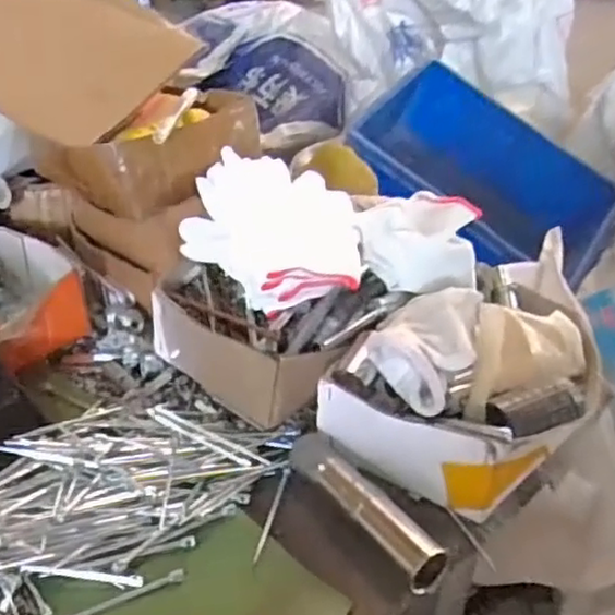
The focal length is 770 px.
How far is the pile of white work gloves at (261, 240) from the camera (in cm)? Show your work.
Opposite edges: (178, 232), (359, 232)
Real span ~ 13.9 cm
Span in pixels = 359 - 178 = 181 px
Distance = focal length * real span / span in pixels = 770 * 13.9 / 181 = 59.1 cm
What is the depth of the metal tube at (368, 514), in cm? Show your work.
Opposite edges: (298, 439), (438, 582)
Real span ~ 12.5 cm
Span in pixels = sqrt((438 - 298)**2 + (582 - 439)**2) = 200 px
Distance = focal length * real span / span in pixels = 770 * 12.5 / 200 = 48.1 cm
